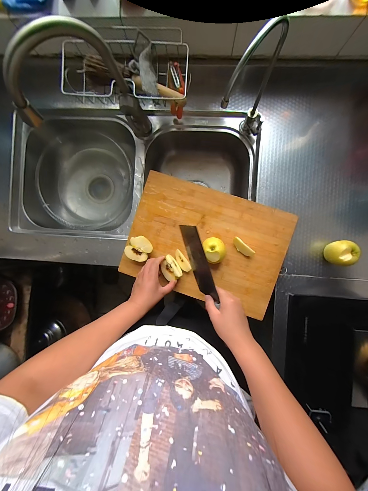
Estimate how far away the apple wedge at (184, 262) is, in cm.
51.4
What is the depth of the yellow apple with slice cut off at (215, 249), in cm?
48.7
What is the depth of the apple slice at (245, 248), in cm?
49.9
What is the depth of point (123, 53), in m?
0.384
